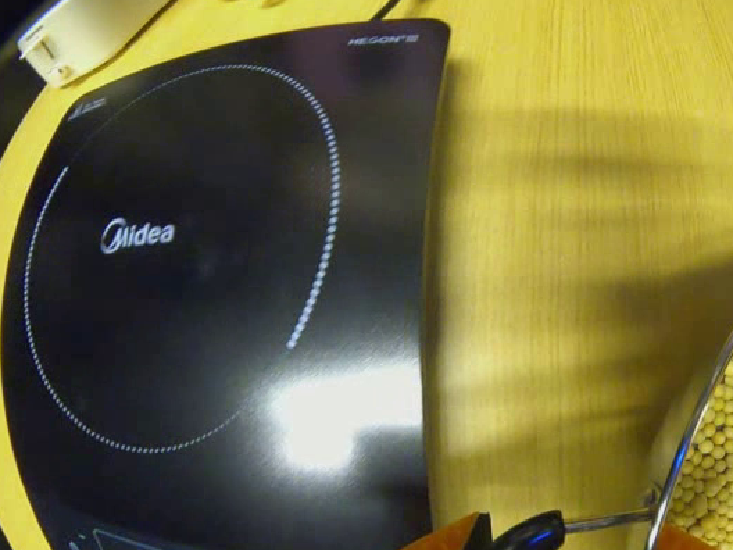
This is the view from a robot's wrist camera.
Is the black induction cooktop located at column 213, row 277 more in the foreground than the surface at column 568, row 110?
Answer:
yes
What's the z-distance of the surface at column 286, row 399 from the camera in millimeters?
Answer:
169 millimetres
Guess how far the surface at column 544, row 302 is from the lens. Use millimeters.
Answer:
195 millimetres
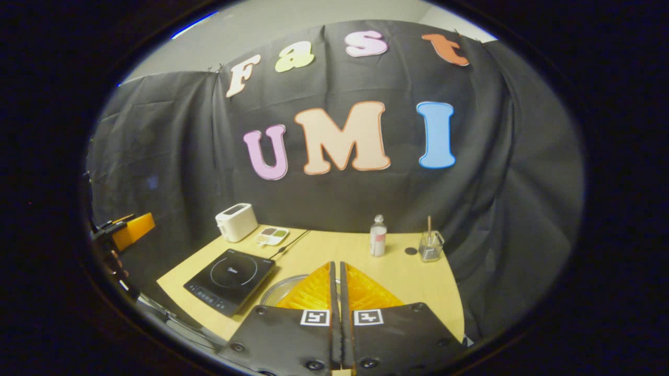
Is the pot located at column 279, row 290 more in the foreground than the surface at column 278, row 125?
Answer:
yes
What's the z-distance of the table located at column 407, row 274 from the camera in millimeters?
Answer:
487 millimetres
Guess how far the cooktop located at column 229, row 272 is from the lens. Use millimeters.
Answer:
463 millimetres
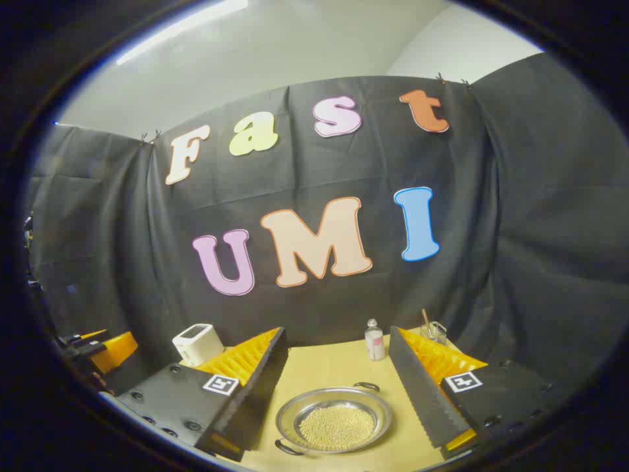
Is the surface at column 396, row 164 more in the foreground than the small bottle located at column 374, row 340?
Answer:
no
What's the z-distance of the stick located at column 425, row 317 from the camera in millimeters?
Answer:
694 millimetres
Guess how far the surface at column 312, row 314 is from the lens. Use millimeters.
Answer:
813 millimetres
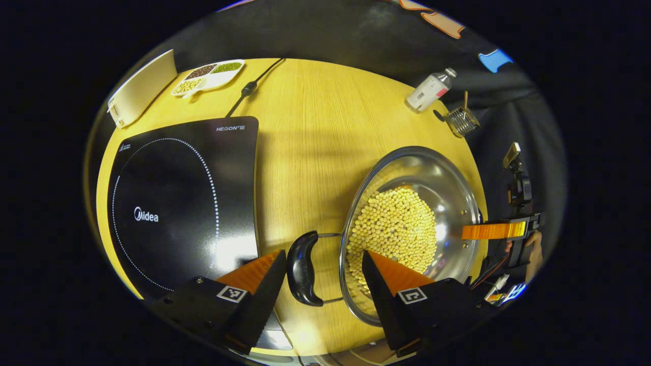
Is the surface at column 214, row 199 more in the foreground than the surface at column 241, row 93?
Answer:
yes
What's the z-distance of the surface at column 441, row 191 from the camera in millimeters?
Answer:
219 millimetres
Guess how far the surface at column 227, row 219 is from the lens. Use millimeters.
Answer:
127 millimetres
